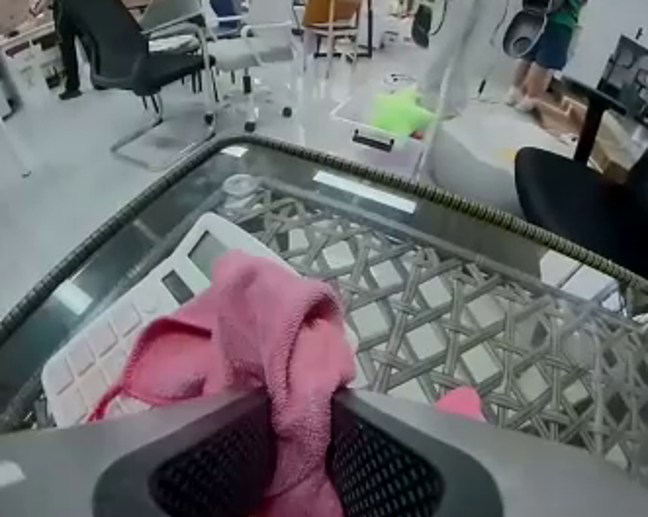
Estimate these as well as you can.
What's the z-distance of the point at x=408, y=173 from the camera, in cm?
119.9
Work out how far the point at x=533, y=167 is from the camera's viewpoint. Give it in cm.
74.0
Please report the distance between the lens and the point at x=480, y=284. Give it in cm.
21.4
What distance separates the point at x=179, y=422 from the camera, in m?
0.070
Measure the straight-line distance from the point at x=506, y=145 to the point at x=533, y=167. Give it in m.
0.742
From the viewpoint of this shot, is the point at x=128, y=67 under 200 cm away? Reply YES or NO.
YES
